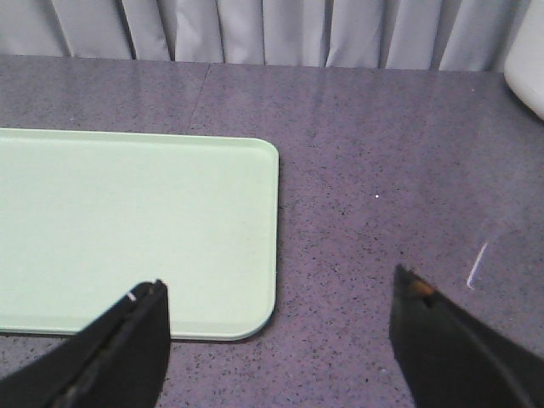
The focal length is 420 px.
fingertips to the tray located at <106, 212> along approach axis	0.285 m
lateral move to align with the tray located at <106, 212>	0.166 m left
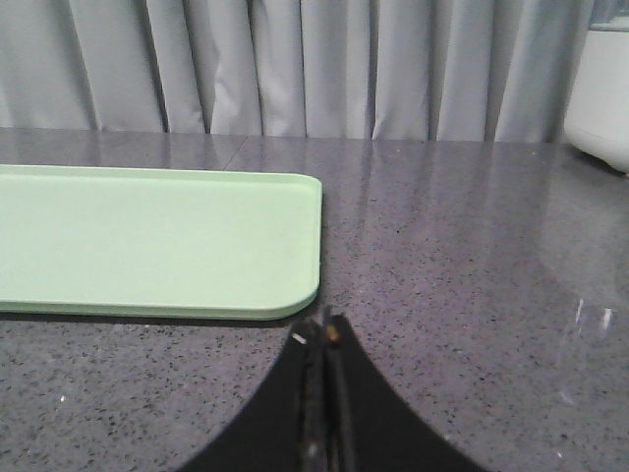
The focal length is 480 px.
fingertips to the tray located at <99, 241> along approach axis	0.256 m
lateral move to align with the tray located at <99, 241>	0.172 m left
